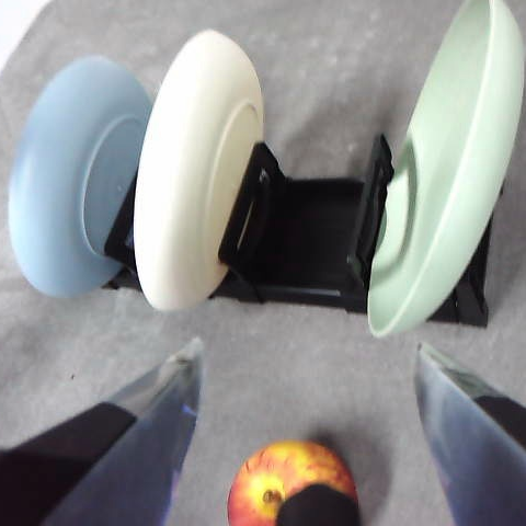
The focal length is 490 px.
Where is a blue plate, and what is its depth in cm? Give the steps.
Pixel: (76, 163)
Edge pixels: (52, 295), (96, 57)
Apparent size = √((96 − 52)² + (295 − 57)²) = 242 px
Physical size ≈ 18.5 cm
Distance = focal length × physical size / apparent size = 490 × 18.5 / 242 = 37.5 cm
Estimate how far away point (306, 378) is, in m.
0.369
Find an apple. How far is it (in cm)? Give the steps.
Pixel: (281, 470)
Edge pixels: (229, 496), (343, 464)
Apparent size = √((343 − 229)² + (496 − 464)²) = 118 px
Physical size ≈ 6.9 cm
Distance = focal length × physical size / apparent size = 490 × 6.9 / 118 = 28.7 cm
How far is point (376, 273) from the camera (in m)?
0.357
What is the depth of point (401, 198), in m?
0.379
